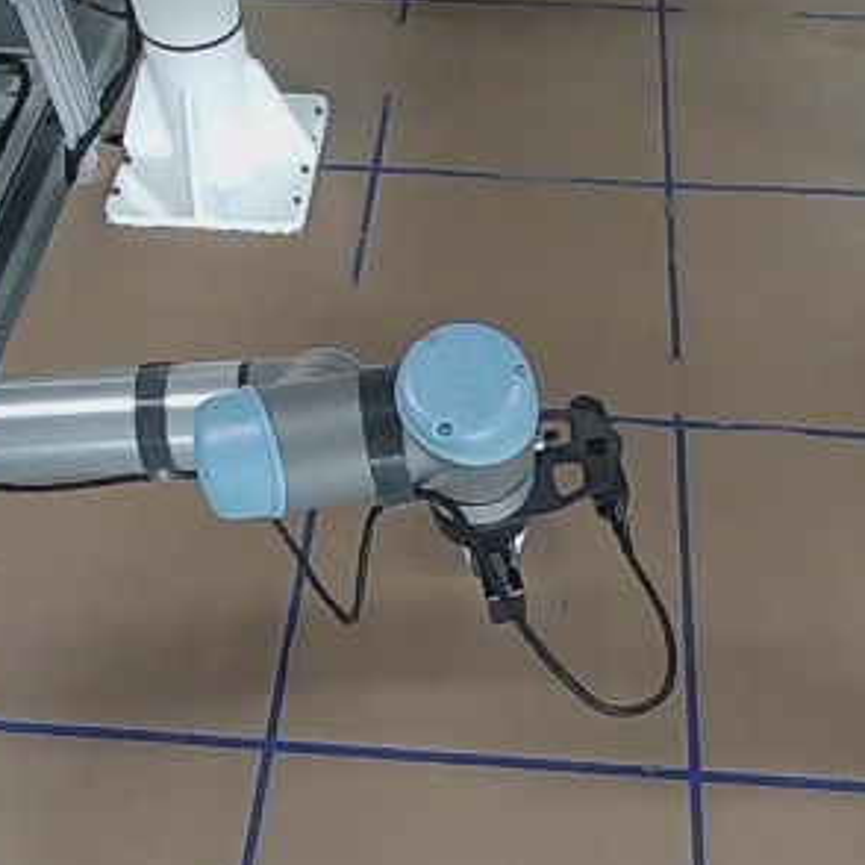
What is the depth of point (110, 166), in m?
1.46
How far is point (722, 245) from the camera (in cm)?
140.2
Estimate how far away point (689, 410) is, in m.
1.25
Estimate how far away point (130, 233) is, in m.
1.41
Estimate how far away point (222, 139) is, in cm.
138.7
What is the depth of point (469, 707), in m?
1.04
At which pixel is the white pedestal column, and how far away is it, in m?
(207, 139), 1.371 m
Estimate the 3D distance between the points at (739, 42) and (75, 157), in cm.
99.2
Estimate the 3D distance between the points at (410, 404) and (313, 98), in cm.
109.4
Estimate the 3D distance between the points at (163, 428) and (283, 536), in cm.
44.2
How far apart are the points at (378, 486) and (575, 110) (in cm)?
109.4
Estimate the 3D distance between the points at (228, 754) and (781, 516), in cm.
62.3
